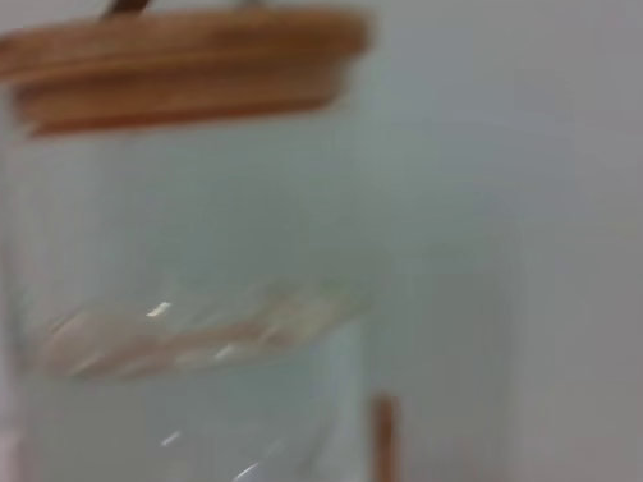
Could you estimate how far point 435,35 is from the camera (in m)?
0.434

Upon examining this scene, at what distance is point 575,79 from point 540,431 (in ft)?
0.641

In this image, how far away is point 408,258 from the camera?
18.39 inches

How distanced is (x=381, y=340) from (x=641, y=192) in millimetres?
181

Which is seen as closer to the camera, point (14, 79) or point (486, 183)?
point (14, 79)

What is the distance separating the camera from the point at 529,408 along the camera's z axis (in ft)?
1.454

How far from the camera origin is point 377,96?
45.8 cm

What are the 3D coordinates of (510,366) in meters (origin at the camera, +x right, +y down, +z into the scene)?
(0.108, 0.072, 0.444)

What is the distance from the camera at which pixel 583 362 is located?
42.0cm

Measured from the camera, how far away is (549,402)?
1.429ft

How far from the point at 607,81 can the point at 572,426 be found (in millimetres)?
187

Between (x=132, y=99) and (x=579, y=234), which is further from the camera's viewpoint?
(x=579, y=234)

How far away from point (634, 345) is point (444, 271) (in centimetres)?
11.0

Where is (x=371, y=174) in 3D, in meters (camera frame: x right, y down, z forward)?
(0.030, -0.040, 0.468)

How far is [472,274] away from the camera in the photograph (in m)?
0.446

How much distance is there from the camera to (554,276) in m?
0.419

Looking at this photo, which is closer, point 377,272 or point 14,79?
point 14,79

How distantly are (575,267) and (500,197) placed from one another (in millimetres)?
55

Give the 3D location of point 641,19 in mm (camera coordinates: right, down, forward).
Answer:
(153, -106, 376)

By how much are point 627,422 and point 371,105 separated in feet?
0.742

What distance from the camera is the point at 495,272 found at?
43.8 cm
